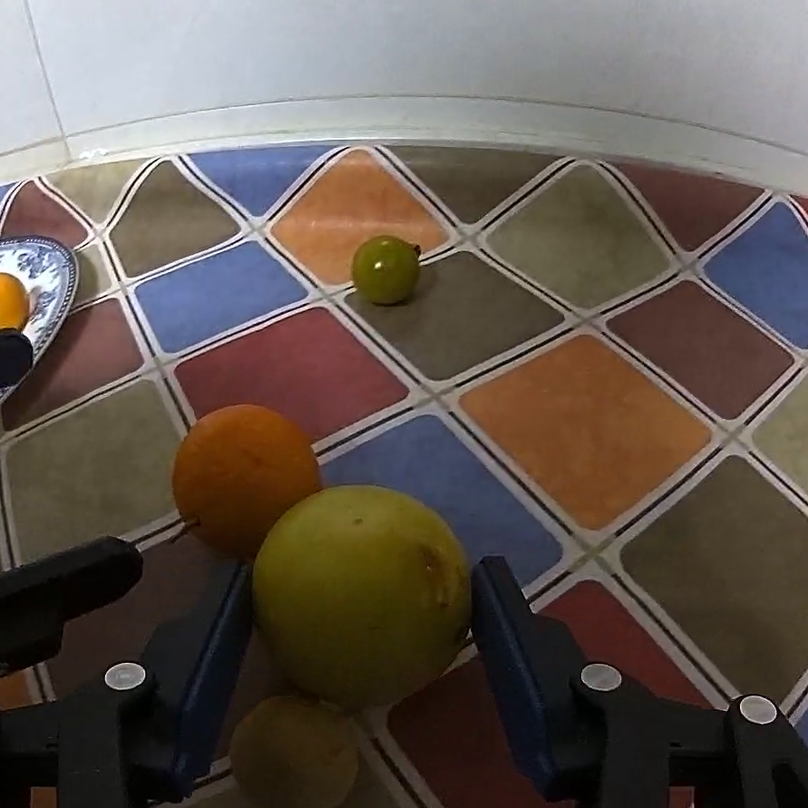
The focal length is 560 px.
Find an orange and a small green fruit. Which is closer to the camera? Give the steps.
Orange: pixel (245, 476), depth ≈ 13.2 cm
Small green fruit: pixel (385, 267), depth ≈ 21.5 cm
Compare the depths: 13.2 < 21.5
Answer: orange
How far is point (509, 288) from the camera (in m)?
0.230
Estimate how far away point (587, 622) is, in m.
0.131
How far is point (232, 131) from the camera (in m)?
0.278
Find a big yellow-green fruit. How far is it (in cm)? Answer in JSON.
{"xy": [361, 594], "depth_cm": 9.9}
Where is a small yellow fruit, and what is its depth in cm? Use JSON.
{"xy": [295, 756], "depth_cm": 9.6}
